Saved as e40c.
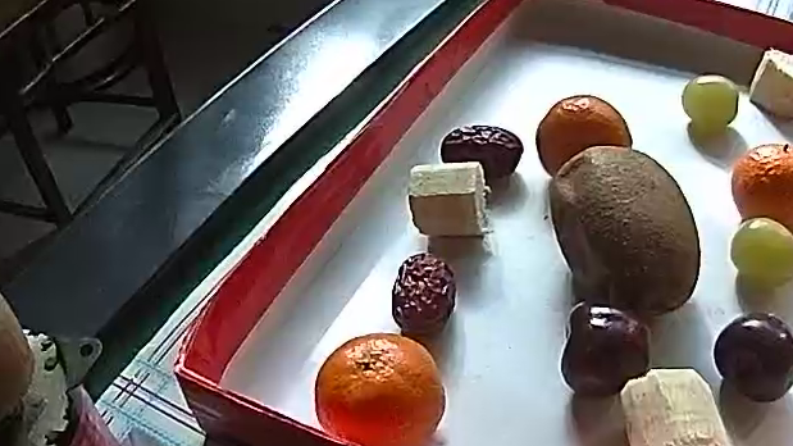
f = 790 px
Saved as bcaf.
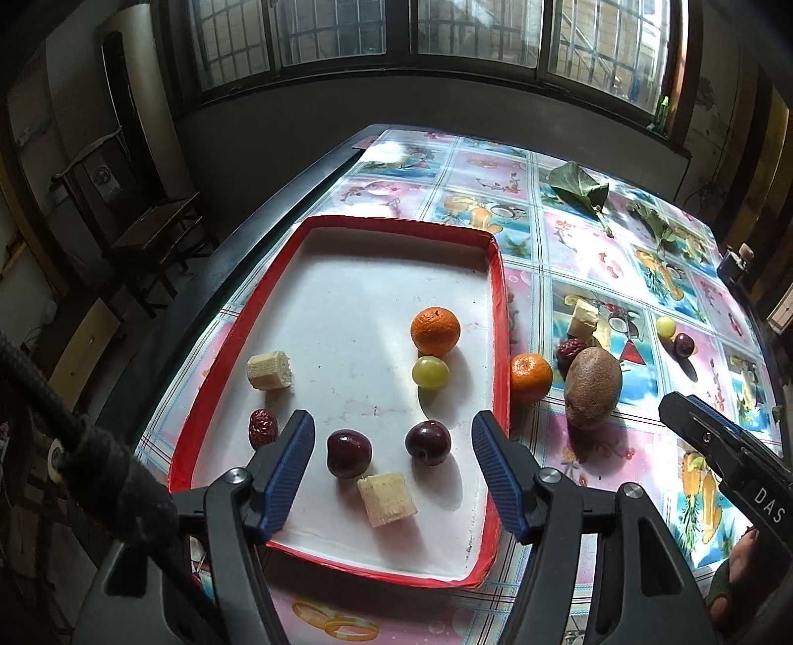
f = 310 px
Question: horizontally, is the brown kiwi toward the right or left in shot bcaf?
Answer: Right.

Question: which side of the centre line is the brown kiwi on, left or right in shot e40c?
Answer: Right.

